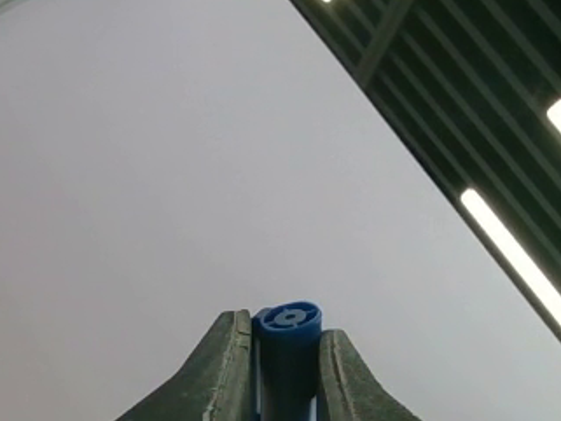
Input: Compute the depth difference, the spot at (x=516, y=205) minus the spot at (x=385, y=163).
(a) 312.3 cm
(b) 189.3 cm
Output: (b)
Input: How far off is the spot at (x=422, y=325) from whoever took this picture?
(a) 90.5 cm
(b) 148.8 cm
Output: (a)
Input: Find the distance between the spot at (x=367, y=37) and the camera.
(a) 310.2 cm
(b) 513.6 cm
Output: (a)
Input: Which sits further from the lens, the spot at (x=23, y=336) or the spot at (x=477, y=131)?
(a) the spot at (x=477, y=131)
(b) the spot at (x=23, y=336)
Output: (a)
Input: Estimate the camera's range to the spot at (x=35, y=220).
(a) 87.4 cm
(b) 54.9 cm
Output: (a)
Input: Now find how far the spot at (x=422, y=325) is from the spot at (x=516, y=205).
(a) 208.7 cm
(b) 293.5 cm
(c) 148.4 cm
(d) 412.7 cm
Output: (a)
